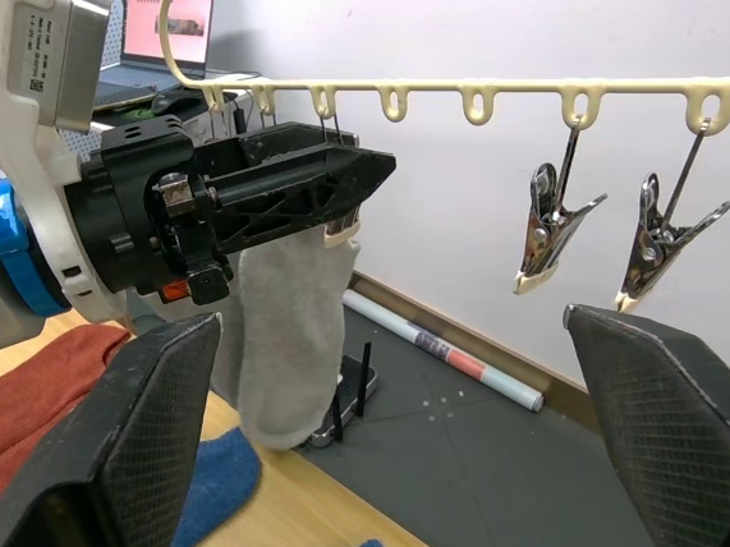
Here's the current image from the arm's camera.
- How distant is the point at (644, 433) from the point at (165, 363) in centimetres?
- Approximately 7.6 cm.
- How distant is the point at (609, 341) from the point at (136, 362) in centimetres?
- Approximately 8.1 cm.
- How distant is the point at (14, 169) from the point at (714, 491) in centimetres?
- Approximately 17.1 cm.
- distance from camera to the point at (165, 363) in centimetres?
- Approximately 7.5 cm.
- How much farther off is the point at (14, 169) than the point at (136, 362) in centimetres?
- Approximately 6.2 cm.
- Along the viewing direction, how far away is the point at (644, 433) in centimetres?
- Approximately 8.0 cm.
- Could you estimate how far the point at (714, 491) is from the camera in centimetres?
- Approximately 6.5 cm.
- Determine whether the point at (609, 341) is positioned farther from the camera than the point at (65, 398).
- No.
